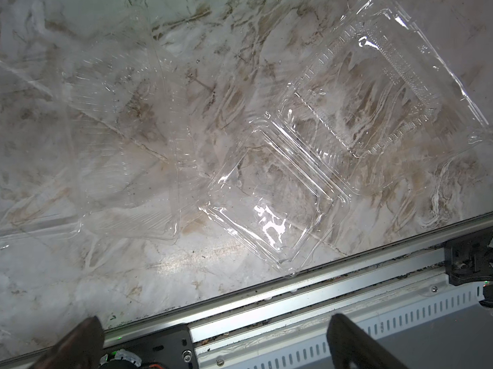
lateral delta fingertips to the containers seen at (354, 101)
Reply in plain English. -> It's 187 mm right.
Distance the end effector must still advance to draw level with the containers seen at (354, 101)? Reply in plain English. -> The containers seen at (354, 101): 271 mm.
